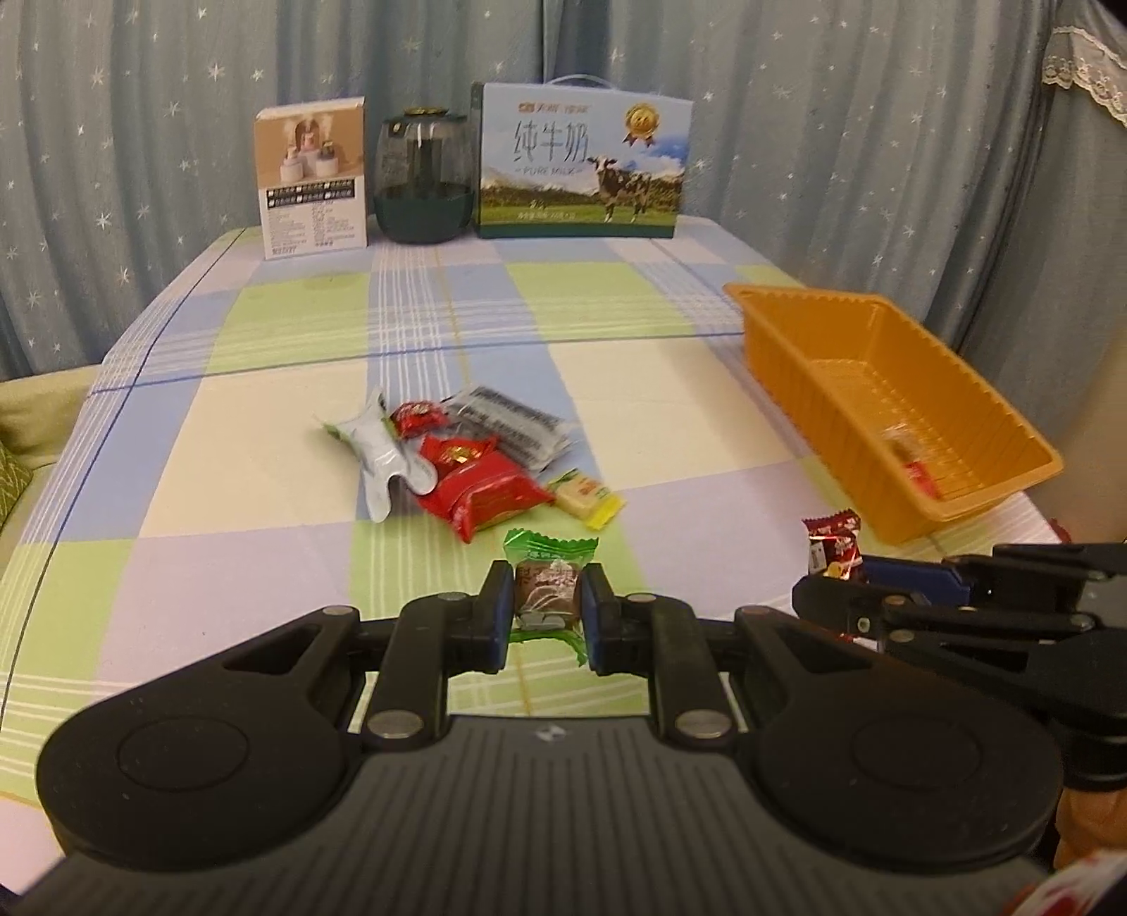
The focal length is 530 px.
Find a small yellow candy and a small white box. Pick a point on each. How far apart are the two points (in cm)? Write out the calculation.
Small yellow candy: at (589, 497), depth ≈ 29.7 cm
Small white box: at (314, 187), depth ≈ 53.0 cm
Gap across the image ≈ 45.3 cm
Depth gap = 53.0 - 29.7 = 23.3 cm
Straight-line distance = sqrt(gap across the image^2 + depth gap^2) = sqrt(45.3^2 + 23.3^2) = 50.9 cm
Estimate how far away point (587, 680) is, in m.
0.223
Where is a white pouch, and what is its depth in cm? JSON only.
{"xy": [377, 462], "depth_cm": 28.9}
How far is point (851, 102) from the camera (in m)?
0.797
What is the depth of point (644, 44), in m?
0.663
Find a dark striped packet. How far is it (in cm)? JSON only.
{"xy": [511, 423], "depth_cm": 32.5}
